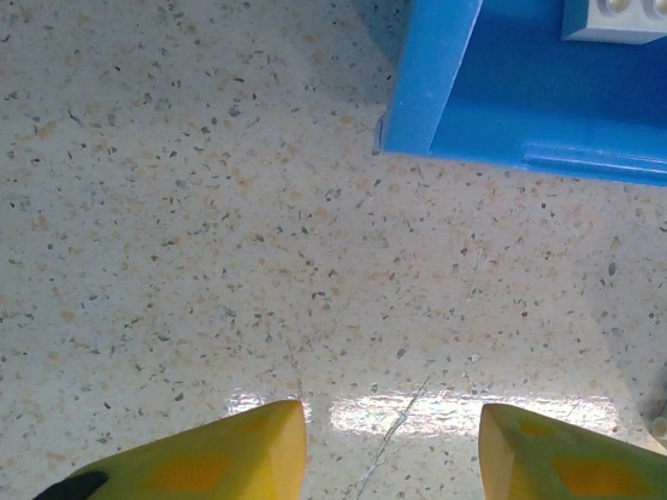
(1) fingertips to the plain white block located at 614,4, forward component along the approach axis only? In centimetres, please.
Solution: 10.6 cm
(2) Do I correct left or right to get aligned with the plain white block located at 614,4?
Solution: Right
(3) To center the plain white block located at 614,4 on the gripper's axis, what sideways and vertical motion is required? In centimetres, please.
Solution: 7.1 cm right and 7.7 cm up
